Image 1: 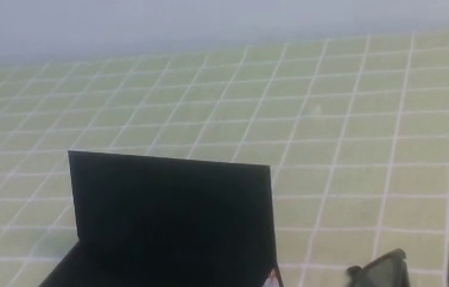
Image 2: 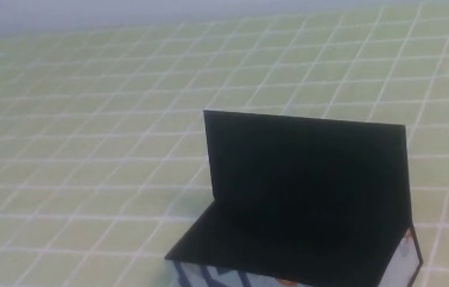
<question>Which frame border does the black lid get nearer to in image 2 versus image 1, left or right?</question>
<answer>right</answer>
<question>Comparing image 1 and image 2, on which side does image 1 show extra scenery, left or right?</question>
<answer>right</answer>
